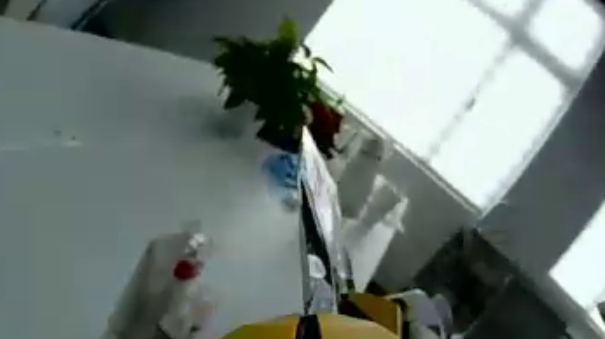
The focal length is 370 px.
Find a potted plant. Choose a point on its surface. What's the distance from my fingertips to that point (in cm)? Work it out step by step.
Where the fingertips would meet: at (286, 299), depth ~ 12.4 cm
Potted plant: at (270, 76), depth ~ 108.8 cm
Ahead = object depth - fingertip depth = 108.8 - 12.4 = 96.4 cm
Right of the fingertips ~ -6.7 cm
Down from the fingertips ~ -29.1 cm
Distance = sqrt(ahead**2 + right**2 + down**2) = sqrt(96.4**2 + (-6.7)**2 + (-29.1)**2) = 100.9 cm
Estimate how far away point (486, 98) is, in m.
2.159
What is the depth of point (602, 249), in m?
1.858
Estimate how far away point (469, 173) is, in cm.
225.7
